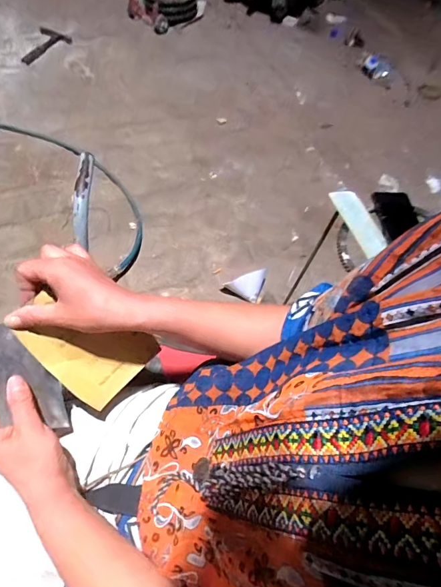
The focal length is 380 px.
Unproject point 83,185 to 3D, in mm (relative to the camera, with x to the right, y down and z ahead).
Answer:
(-174, -129, 494)

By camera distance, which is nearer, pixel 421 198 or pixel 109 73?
pixel 421 198

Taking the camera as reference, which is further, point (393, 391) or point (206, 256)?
point (206, 256)

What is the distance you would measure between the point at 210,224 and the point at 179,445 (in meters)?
0.91

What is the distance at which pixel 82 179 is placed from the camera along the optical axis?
0.50m

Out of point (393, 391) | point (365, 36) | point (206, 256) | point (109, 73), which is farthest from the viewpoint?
point (365, 36)

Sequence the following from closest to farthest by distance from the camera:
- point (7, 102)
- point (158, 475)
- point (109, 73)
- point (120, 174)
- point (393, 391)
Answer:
point (393, 391), point (158, 475), point (120, 174), point (7, 102), point (109, 73)

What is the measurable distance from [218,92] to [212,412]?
1.43 meters

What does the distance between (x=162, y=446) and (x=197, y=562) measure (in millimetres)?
115

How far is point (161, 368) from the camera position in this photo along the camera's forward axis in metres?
0.57

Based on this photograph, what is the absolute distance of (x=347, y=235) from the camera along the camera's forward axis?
0.70m

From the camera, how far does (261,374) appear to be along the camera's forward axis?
37.9cm

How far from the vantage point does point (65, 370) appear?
403mm

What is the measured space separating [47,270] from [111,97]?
1491 millimetres

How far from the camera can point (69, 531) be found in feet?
1.02

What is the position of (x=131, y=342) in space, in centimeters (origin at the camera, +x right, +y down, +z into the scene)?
(-10.7, 6.3, 44.3)

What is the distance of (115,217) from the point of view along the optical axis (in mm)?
1222

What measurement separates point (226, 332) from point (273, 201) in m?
0.97

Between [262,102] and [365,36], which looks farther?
[365,36]

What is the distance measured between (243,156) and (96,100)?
0.69 m

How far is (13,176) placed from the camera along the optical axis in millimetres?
1245

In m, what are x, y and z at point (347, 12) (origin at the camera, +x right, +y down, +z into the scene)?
(0.564, -1.229, 1.895)

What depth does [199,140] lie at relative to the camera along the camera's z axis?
1452mm
